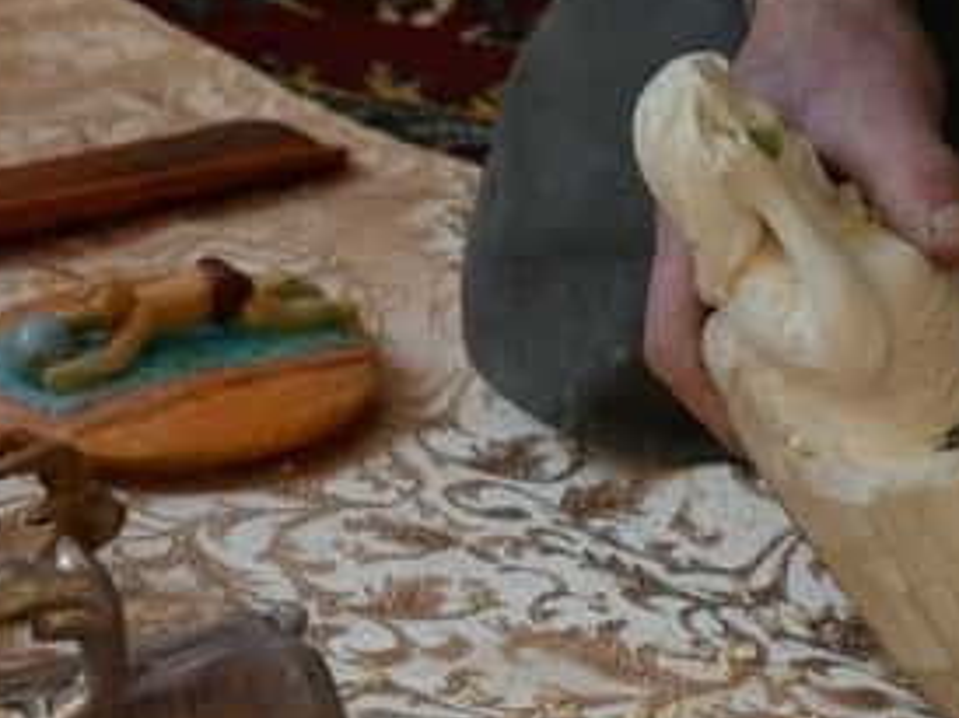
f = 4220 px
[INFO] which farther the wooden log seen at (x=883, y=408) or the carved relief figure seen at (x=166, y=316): carved relief figure
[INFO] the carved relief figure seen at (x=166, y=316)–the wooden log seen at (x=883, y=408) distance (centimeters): 30.8
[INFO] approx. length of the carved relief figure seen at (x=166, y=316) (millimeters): 112
